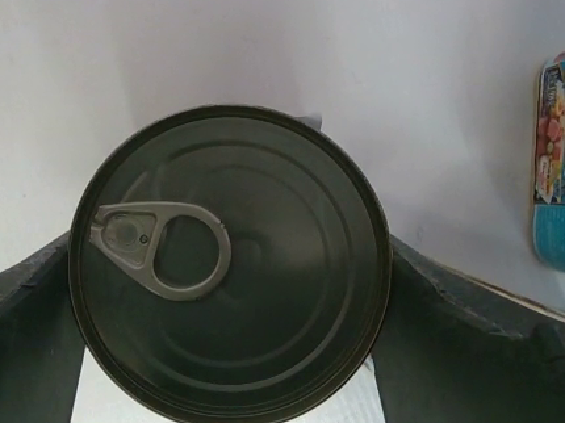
In the comparison between point [25, 15] and point [237, 381], the closer to the camera is point [237, 381].
In camera coordinates, point [13, 315] has a depth of 8.5 centimeters.
For point [313, 329] versus point [111, 113], the deeper object is point [111, 113].
Taking depth into account, point [105, 76] and point [237, 381] are 15.7 centimeters apart.
Point [25, 15] lies at a distance from point [13, 315] of about 18.2 centimeters.
